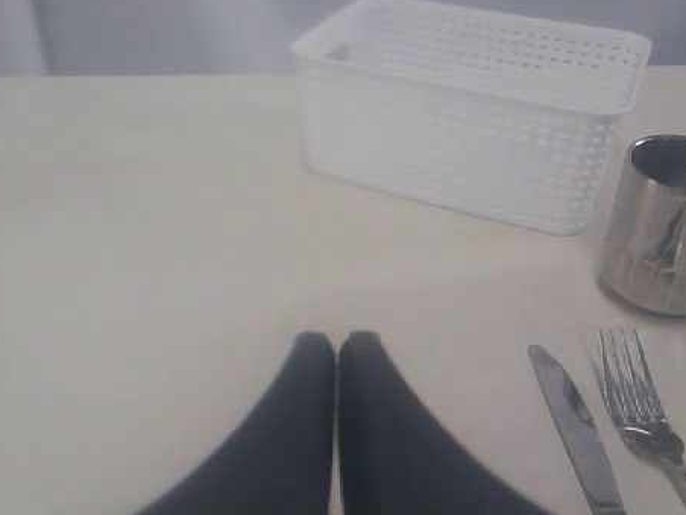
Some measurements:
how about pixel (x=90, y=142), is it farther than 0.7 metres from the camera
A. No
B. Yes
A. No
